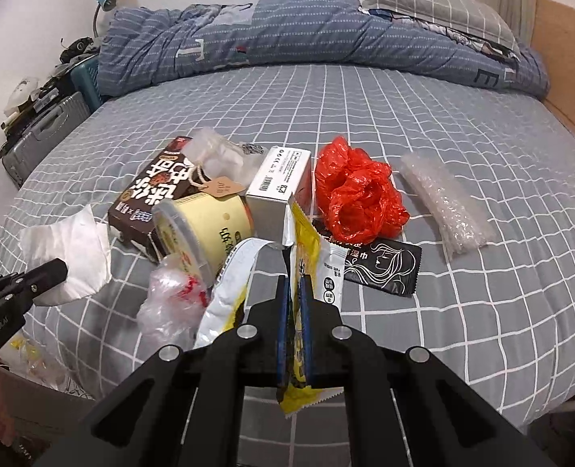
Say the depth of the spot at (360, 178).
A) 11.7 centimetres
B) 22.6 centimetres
B
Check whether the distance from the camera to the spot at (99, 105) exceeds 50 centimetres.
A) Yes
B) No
A
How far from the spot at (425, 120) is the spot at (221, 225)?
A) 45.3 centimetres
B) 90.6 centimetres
A
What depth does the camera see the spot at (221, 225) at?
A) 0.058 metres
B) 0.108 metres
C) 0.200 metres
C
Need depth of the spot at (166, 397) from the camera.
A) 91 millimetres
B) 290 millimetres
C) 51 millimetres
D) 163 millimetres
C
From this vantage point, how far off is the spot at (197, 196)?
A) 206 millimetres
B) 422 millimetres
A
